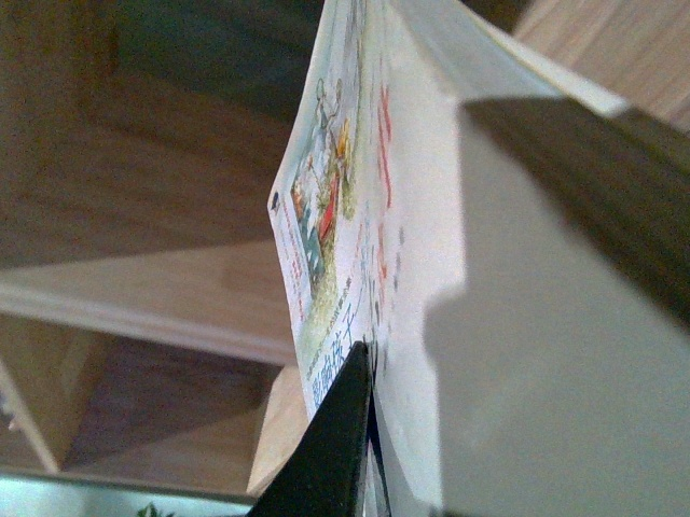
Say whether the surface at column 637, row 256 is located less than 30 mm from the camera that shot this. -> no
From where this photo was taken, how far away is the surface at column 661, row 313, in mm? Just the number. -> 65
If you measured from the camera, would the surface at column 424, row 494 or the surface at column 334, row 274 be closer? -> surface at column 424, row 494
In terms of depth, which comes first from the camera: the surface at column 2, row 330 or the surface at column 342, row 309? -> surface at column 342, row 309
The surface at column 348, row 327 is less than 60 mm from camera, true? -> no
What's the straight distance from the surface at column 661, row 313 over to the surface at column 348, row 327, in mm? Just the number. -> 70
